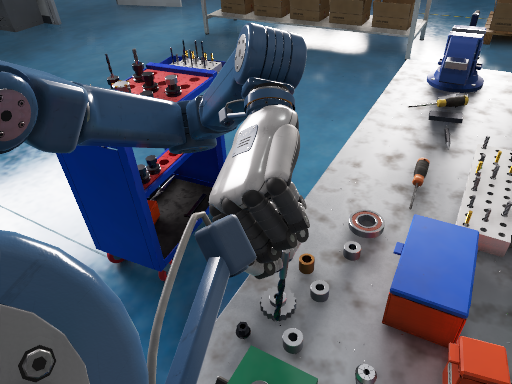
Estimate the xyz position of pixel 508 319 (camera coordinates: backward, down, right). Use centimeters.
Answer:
(-71.8, 23.0, 45.5)

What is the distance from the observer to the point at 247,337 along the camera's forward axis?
2.348 ft

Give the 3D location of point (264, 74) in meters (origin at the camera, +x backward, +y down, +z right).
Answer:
(-0.506, -0.149, 0.011)

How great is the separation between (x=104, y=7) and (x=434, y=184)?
6410mm

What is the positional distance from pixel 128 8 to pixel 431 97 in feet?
18.76

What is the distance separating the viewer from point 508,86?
1.47 meters

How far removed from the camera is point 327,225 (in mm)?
935

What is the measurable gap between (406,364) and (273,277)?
11.36 inches

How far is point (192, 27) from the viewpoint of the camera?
499.0 centimetres

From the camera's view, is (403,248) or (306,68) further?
(306,68)

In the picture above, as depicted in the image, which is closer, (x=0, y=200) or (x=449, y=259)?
(x=449, y=259)

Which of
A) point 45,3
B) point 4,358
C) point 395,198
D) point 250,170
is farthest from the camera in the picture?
point 45,3

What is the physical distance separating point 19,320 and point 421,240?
76.0cm

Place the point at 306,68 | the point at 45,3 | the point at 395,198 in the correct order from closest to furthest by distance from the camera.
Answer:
1. the point at 395,198
2. the point at 306,68
3. the point at 45,3

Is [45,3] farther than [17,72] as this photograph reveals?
Yes

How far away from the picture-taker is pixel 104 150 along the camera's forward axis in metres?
1.35

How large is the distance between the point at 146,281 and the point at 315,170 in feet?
3.89

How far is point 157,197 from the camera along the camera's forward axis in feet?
6.81

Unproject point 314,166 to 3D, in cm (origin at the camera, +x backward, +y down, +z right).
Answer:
(-245.7, -15.7, 36.1)

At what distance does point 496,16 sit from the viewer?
3.87 meters

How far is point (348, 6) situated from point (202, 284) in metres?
4.33

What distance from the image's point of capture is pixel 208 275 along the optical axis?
0.586ft

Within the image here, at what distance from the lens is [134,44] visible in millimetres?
4564
